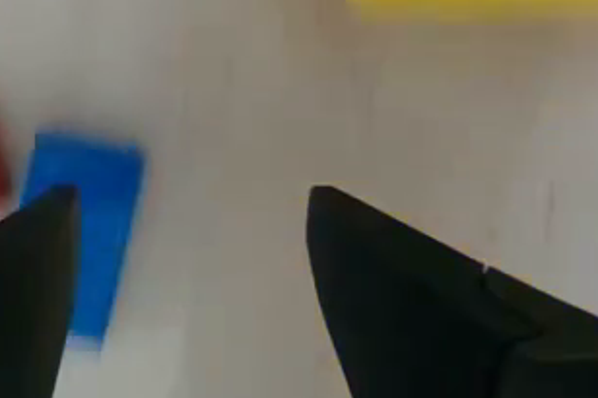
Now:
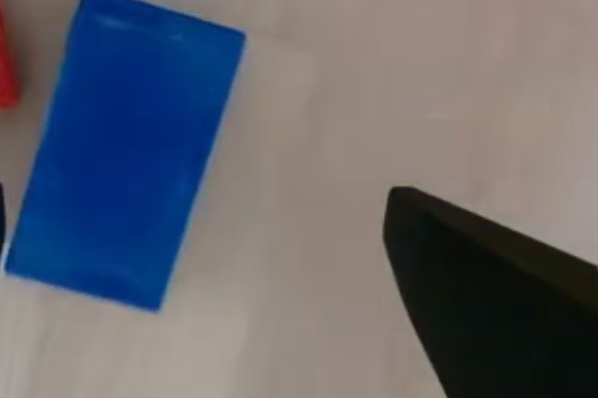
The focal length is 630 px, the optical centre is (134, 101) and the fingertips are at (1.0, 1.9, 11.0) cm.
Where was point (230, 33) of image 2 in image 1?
[134, 154]
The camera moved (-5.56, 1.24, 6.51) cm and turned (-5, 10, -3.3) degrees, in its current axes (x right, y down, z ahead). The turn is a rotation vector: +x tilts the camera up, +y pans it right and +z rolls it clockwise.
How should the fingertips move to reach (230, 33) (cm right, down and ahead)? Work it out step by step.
In image 1: (134, 154)
Lens distortion: small
Without the rotation = (134, 154) rotated by (5, -10, 3.3) degrees = (22, 96)
Parallax in x = 22 − 230 = -208 px
Pixels from centre = 22 − 134 = -112 px
Depth = (focal length × move right − pixels from centre × move ahead) / parallax = (630 × (-5.56) − (-112) × 6.51) / (-208) = (-3502.8 − (-729.12)) / (-208) = -2773.68 / (-208) = 13.3 cm
Right of the camera = (x − centre x) × depth / focal length = (230 − 134) × 13.3 / 630 = 2.0 cm
Down from the camera = (y − centre y) × depth / focal length = (33 − 101) × 13.3 / 630 = -1.4 cm
From the fingertips = (right, down, depth) − fingertips = (2.0, -1.4, 13.3) − (1.0, 1.9, 11.0) = (1.0, -3.3, 2.3) cm
Between the fingers? no
